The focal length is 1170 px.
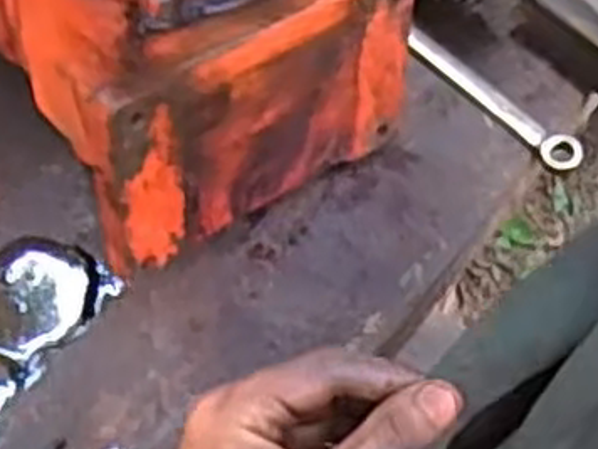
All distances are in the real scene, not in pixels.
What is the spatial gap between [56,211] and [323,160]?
134 millimetres

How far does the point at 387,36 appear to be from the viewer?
1.713 feet

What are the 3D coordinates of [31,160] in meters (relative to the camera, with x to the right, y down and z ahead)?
(-0.131, -0.030, 0.601)

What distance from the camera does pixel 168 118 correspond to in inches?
17.91

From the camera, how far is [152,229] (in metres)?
0.484

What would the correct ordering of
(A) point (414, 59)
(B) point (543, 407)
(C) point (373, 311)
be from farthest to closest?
(A) point (414, 59), (C) point (373, 311), (B) point (543, 407)

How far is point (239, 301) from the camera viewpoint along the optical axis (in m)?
0.543

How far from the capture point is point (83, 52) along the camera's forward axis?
0.486 m

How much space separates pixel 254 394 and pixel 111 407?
145mm

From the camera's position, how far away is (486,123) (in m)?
0.579

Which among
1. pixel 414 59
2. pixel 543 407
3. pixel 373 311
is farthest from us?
pixel 414 59

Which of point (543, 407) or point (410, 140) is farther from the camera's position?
point (410, 140)

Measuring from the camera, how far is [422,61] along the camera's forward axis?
0.594 metres

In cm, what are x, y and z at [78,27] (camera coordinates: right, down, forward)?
(-8.5, -7.6, 48.1)

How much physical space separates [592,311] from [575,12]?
23.0cm

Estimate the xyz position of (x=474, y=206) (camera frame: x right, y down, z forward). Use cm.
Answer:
(8.4, -0.9, 55.9)

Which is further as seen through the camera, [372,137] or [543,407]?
[372,137]

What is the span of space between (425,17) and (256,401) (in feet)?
0.885

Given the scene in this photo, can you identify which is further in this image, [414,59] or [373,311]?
[414,59]

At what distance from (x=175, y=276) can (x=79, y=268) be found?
0.047 meters

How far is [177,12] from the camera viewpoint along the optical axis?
466 millimetres

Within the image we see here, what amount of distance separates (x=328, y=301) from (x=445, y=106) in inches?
4.75

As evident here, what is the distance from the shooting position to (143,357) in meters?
0.536
